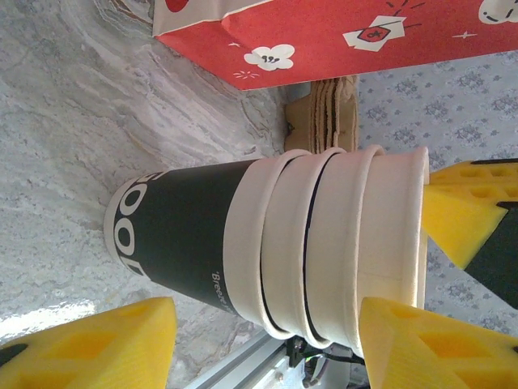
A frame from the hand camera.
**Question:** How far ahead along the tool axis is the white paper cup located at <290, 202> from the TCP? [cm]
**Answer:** 3.2

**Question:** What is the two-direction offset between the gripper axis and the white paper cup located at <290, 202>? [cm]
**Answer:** 0.8 to the right, then 2.1 up

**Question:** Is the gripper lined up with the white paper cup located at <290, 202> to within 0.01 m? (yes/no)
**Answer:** No

